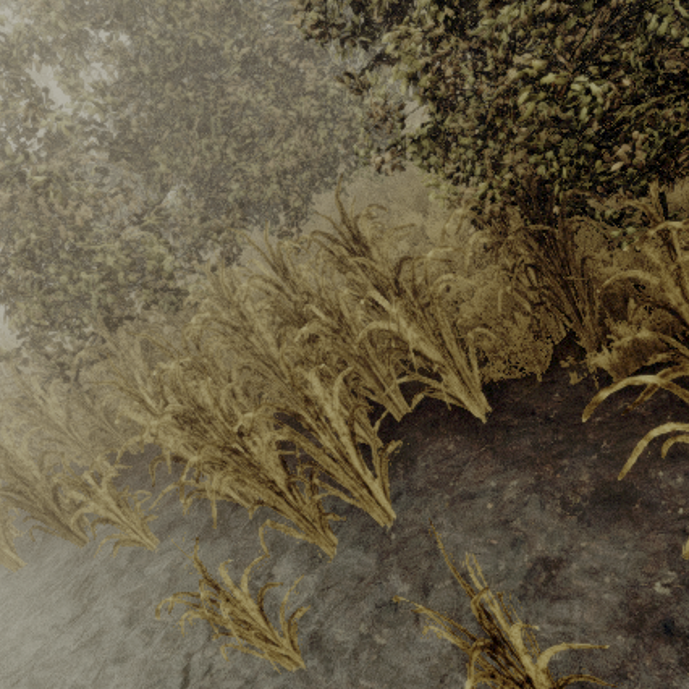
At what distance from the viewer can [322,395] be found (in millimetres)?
3485

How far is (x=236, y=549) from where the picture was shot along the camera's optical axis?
15.5ft

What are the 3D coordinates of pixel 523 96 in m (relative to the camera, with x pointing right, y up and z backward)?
(0.92, 1.28, -2.61)

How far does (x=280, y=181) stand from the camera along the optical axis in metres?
8.35

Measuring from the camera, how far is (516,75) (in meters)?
2.59

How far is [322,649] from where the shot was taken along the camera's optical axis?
350 centimetres

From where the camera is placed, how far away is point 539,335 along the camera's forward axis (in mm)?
4417

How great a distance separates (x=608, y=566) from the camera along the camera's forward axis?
2.93 m

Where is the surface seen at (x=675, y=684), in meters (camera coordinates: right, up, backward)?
(1.45, -1.48, -2.42)

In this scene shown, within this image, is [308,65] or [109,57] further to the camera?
[308,65]

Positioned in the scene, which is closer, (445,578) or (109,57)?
(445,578)

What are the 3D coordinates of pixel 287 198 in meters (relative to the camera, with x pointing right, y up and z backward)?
(-0.98, 2.50, -8.60)

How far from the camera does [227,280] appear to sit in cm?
631

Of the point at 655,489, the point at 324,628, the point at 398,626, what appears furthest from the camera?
the point at 324,628

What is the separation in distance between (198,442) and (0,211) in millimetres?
4402

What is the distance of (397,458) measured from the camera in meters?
4.48

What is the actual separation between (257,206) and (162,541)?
5.95 m

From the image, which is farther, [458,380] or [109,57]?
[109,57]

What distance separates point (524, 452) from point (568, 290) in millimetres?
1251

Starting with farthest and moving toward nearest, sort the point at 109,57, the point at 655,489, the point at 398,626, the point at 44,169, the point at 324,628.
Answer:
the point at 109,57 → the point at 44,169 → the point at 324,628 → the point at 398,626 → the point at 655,489

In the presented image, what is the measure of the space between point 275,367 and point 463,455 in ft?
6.29

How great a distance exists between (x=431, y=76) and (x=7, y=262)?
5.75m

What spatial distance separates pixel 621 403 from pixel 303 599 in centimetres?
266
